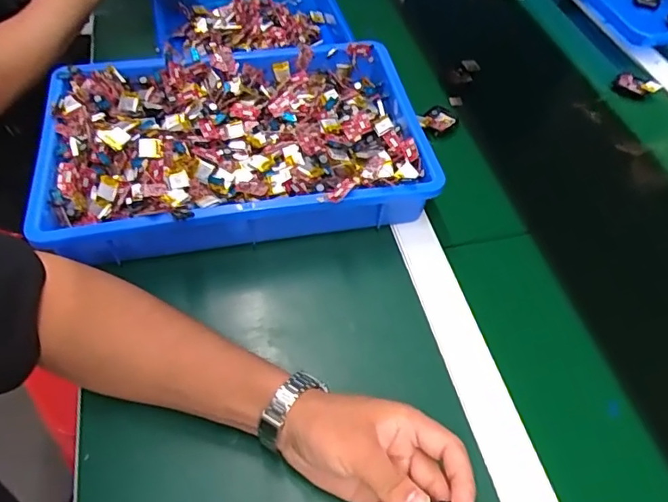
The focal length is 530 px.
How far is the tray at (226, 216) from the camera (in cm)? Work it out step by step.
Edge pixels: (23, 221), (440, 163)
Actual size ≈ 44.4 cm
Apparent size = √((440 − 23)² + (221 − 163)²) = 421 px
Depth = focal length × actual size / apparent size = 530 × 44.4 / 421 = 55.9 cm
